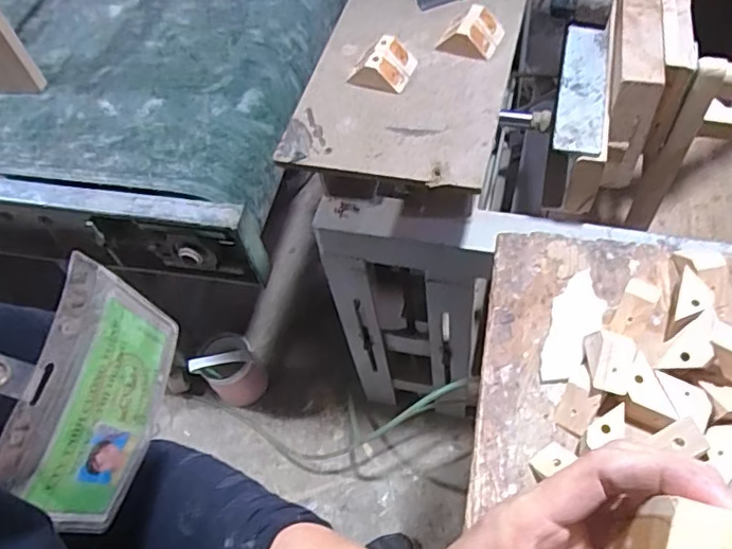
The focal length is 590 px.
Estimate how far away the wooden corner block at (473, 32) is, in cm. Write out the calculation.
Edges: (485, 6), (441, 52)
Real size ≈ 9.2 cm
Apparent size = √((485 - 441)² + (52 - 6)²) = 64 px
Depth = focal length · real size / apparent size = 590 · 9.2 / 64 = 84.8 cm
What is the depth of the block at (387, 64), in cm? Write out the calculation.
Edges: (395, 36), (354, 85)
Real size ≈ 8.9 cm
Apparent size = √((395 - 354)² + (85 - 36)²) = 64 px
Depth = focal length · real size / apparent size = 590 · 8.9 / 64 = 82.0 cm
